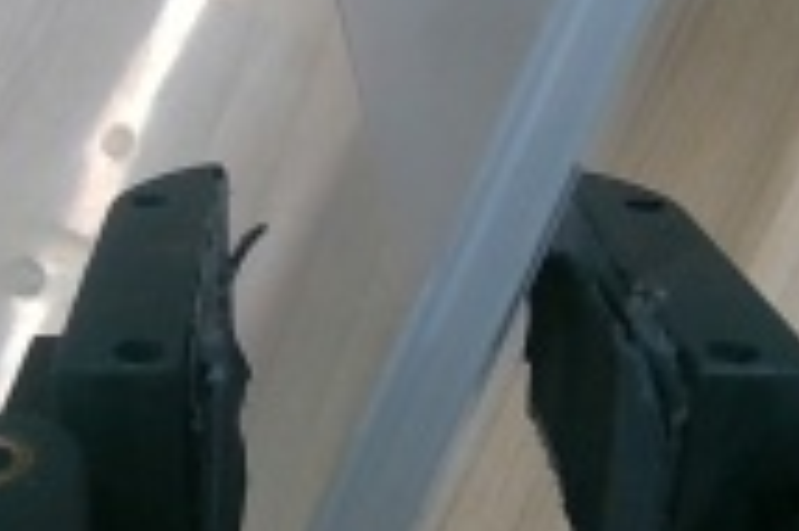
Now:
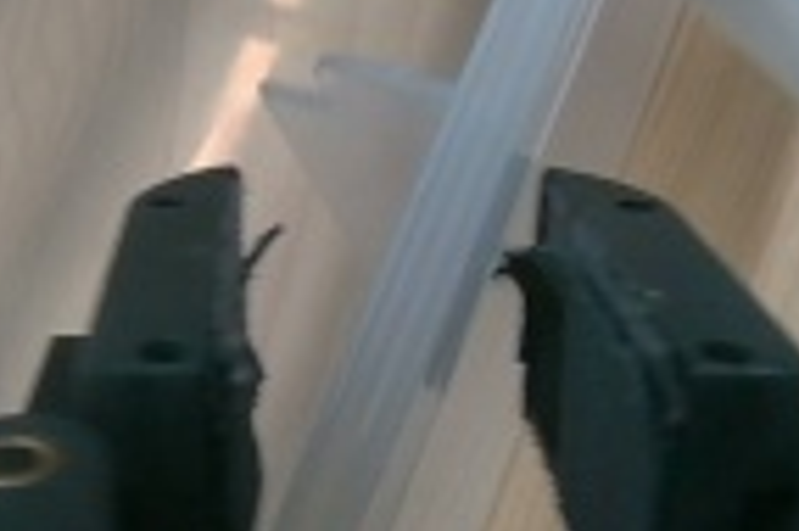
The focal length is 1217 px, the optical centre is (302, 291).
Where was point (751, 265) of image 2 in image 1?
[760, 237]
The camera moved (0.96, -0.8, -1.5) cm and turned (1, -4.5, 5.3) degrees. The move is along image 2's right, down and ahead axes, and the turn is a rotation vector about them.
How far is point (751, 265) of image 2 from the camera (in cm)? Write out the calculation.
Match in image 1: (760, 237)
Lens distortion: small
Corrected for the turn = (760, 237) rotated by (-1, 4.5, -5.3) degrees = (866, 209)
Disparity in x = 866 - 751 = 115 px
Pixels from centre = 866 - 302 = 564 px
Depth = (focal length × move right - pixels from centre × move ahead) / disparity = (1217 × 0.96 - 564 × (-1.5)) / 115 = (1168.32 - (-846)) / 115 = 2014.32 / 115 = 17.5 cm
